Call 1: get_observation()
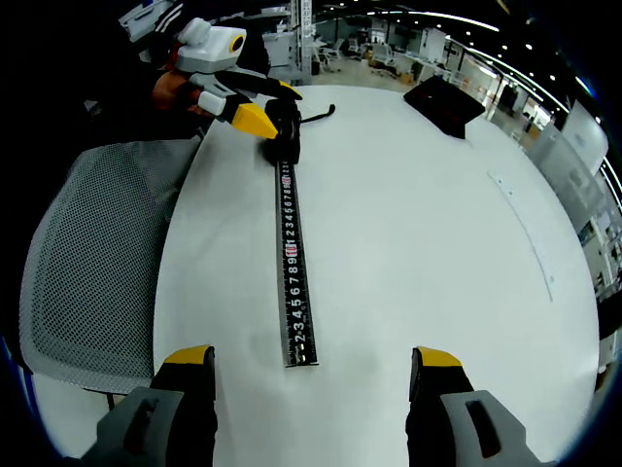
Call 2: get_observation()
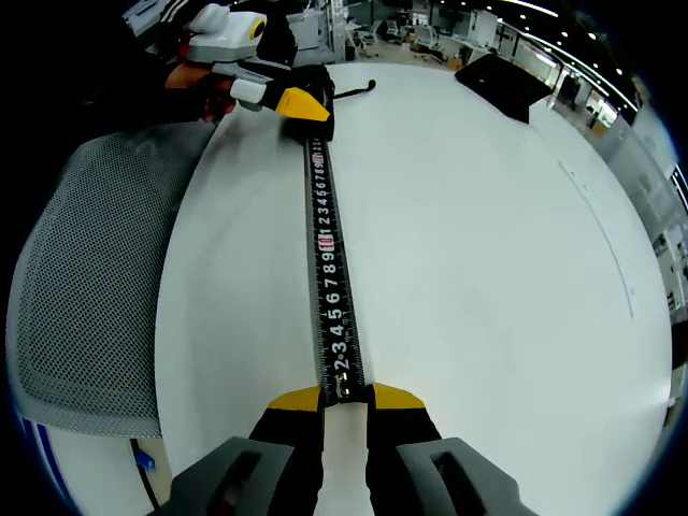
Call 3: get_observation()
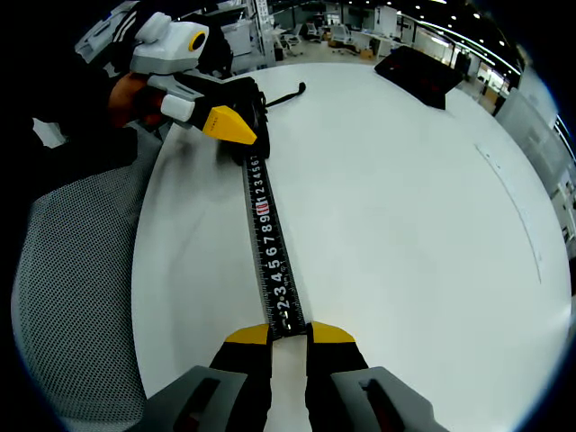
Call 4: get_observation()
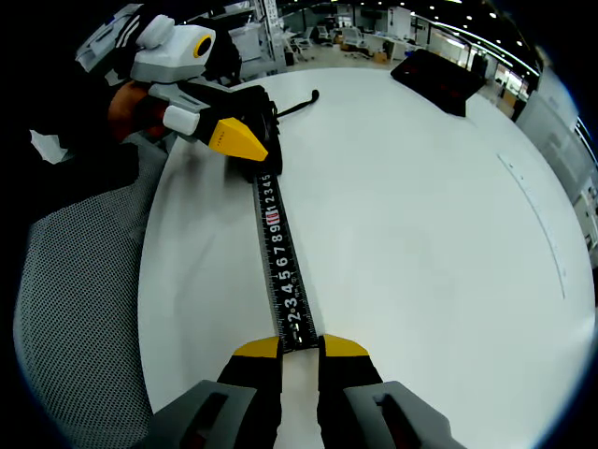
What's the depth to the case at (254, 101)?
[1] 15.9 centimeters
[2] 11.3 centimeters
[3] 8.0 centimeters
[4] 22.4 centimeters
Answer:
1
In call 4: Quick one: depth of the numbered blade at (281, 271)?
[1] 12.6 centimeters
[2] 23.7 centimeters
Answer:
1
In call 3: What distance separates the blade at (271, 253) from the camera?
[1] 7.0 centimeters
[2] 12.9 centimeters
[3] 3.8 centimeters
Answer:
2
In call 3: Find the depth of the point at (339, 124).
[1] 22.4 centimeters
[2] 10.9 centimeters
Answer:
1
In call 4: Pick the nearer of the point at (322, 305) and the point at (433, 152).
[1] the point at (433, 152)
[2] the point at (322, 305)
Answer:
2
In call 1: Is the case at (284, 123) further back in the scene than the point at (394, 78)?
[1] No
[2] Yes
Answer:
1
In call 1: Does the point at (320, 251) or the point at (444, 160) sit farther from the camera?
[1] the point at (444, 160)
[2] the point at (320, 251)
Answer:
1
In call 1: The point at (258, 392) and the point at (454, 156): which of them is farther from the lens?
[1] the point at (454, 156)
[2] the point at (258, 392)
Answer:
1
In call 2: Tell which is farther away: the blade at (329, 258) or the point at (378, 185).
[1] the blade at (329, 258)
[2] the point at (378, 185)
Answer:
2
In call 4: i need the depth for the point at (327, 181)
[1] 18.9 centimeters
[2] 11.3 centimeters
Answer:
1
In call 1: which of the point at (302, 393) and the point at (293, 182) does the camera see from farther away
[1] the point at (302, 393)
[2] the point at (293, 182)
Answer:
2
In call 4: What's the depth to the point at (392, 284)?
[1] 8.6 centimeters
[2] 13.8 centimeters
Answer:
2
